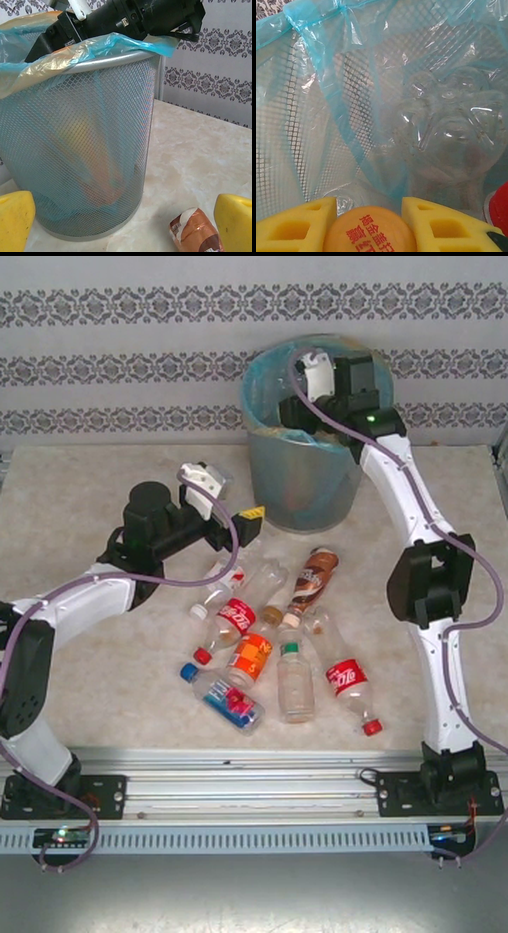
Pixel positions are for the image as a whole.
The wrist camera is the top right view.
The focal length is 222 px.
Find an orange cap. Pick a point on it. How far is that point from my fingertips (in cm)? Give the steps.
Where the fingertips would meet: at (370, 207), depth ≈ 9.3 cm
Orange cap: at (369, 234), depth ≈ 6.7 cm
Ahead = object depth − fingertip depth = 6.7 − 9.3 = -2.6 cm
Right of the fingertips ≈ -0.1 cm
Down from the fingertips ≈ -0.2 cm
Distance = √(ahead² + right² + down²) = √((-2.6)² + (-0.1)² + (-0.2)²) = 2.6 cm
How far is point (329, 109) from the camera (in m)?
0.128
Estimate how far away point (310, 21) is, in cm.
9.9
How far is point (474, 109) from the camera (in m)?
0.123
